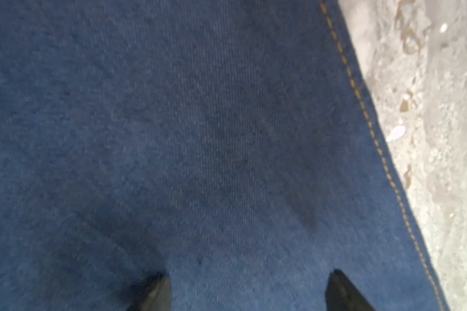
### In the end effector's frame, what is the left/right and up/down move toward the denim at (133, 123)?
3.4 centimetres to the left, 5.6 centimetres up

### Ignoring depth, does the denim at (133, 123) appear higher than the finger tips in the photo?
yes

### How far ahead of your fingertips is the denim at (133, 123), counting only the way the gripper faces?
1.3 centimetres

